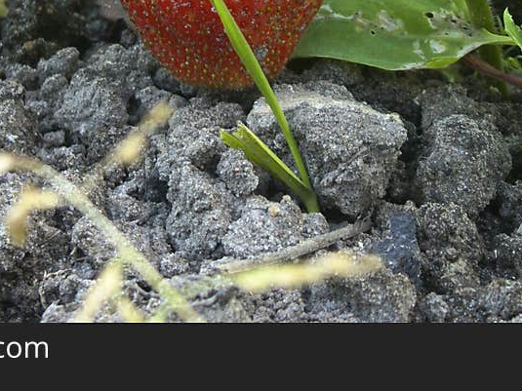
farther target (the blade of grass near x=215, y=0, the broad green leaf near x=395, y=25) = The broad green leaf.
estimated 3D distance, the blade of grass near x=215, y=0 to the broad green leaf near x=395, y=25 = 5 cm.
